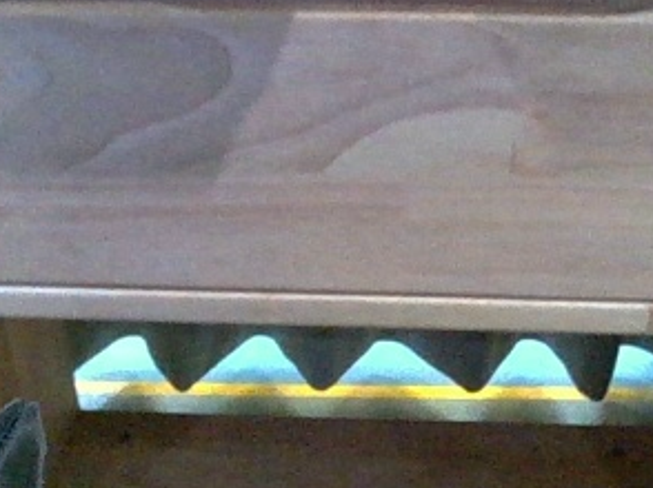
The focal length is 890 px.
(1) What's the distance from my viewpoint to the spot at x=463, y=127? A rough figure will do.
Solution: 37 cm
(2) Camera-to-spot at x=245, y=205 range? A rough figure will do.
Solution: 39 cm
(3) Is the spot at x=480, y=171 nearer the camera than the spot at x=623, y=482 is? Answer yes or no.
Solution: Yes
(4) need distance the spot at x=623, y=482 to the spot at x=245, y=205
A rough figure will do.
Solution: 53 cm
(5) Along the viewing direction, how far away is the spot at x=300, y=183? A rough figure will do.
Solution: 38 cm
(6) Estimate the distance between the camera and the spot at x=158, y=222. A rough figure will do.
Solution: 40 cm
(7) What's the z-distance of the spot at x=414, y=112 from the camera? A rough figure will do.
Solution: 36 cm
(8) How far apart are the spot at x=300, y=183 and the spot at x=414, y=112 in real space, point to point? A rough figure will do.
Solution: 6 cm
